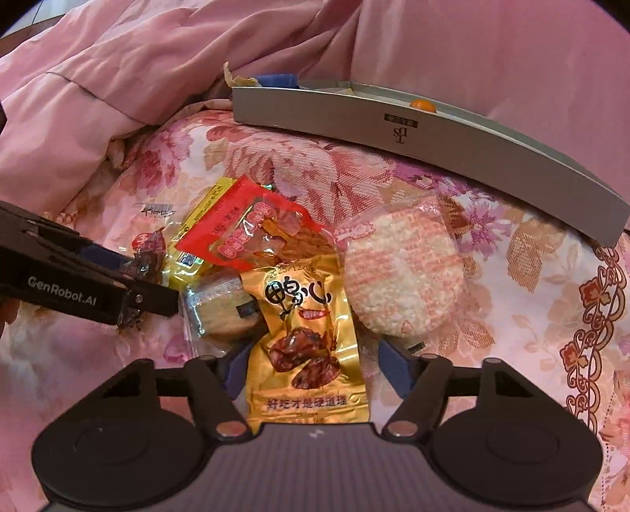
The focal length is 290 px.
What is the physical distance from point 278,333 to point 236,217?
9.6cm

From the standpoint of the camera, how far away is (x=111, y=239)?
22.5cm

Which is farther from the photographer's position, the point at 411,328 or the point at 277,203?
the point at 277,203

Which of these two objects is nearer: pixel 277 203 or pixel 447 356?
pixel 447 356

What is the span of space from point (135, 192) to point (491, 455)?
35.1 cm

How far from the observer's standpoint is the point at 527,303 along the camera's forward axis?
157 mm

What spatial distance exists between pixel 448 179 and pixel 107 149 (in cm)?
33.6

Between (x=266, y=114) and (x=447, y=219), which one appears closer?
(x=447, y=219)

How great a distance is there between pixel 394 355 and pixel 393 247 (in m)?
0.071

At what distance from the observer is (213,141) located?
0.779 ft

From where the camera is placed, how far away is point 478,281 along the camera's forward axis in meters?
0.169

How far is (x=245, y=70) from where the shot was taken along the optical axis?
0.291 metres

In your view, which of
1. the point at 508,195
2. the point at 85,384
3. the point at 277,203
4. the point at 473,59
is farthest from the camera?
the point at 473,59

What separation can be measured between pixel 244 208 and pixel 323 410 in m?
0.147

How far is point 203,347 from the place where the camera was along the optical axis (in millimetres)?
150

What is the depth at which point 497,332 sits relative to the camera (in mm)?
161

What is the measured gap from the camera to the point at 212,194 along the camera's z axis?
0.222 m

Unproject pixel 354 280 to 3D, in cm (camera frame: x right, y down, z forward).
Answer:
(1.9, 0.3, 15.9)

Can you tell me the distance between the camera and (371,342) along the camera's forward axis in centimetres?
15.7

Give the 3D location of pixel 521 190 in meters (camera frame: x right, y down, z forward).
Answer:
(0.130, -0.055, 0.150)

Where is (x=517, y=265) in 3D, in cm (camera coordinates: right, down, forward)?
(12.8, -0.6, 15.8)

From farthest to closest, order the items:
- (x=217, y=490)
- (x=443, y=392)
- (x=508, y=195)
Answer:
(x=508, y=195)
(x=443, y=392)
(x=217, y=490)

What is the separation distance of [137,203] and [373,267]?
0.253 metres
